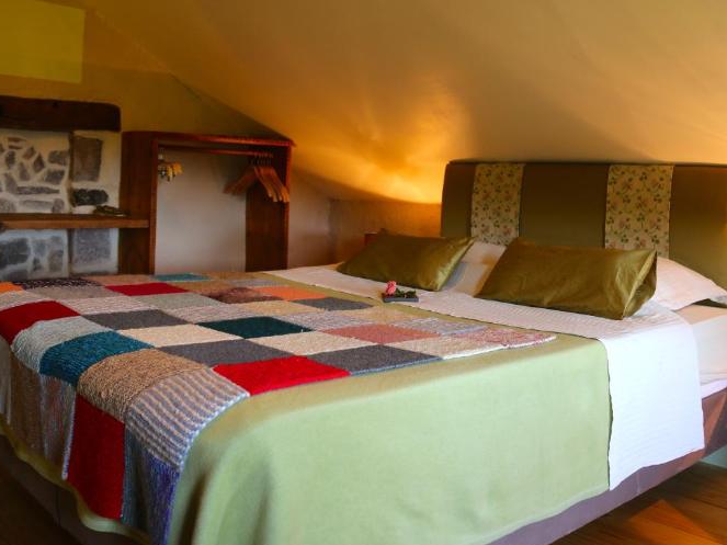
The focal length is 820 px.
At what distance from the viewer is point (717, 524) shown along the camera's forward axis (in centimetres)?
274

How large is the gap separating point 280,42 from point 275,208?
1.52 metres

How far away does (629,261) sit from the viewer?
10.00 ft

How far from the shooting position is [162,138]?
4727 millimetres

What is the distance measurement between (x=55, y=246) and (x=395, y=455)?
139 inches

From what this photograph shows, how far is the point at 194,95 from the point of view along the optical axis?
204 inches

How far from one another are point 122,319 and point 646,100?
6.70ft

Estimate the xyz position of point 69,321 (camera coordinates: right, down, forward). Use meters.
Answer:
(-0.88, 0.15, 2.50)

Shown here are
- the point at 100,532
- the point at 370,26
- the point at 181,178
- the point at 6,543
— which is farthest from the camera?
the point at 181,178

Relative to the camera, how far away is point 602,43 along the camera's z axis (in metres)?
2.81

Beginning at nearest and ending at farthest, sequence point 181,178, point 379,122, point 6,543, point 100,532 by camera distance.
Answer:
point 100,532, point 6,543, point 379,122, point 181,178

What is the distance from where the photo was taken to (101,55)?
187 inches

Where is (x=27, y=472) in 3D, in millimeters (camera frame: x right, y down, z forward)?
(-1017, 607, 2544)

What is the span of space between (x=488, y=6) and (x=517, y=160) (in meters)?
1.29

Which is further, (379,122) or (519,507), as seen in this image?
(379,122)

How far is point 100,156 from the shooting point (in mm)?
4823

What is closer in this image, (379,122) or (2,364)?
(2,364)

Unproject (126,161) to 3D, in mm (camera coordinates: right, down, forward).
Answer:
(-1388, -650, 4913)

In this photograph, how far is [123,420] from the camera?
186 centimetres

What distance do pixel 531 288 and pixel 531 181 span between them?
0.90 metres

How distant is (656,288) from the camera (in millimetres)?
3080

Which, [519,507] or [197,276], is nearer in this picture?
[519,507]

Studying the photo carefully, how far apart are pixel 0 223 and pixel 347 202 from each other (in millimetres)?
2265
